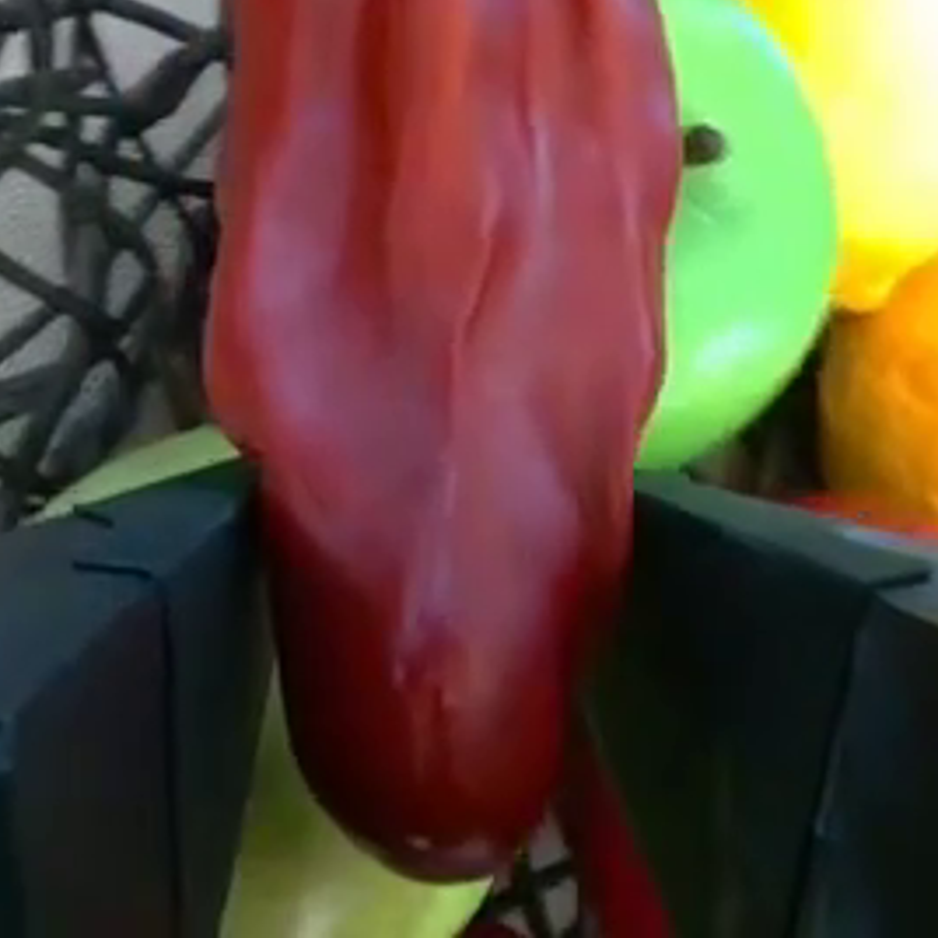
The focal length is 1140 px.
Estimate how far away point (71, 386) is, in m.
0.190
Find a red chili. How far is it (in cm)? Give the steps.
Location: (449, 155)
Edge pixels: (220, 257), (663, 288)
Apparent size = sqrt((663 - 220)**2 + (288 - 257)**2) = 444 px
Real size ~ 3.6 cm
Depth = focal length * real size / apparent size = 1140 * 3.6 / 444 = 9.2 cm
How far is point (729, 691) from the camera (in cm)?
7.4
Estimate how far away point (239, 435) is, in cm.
9.2
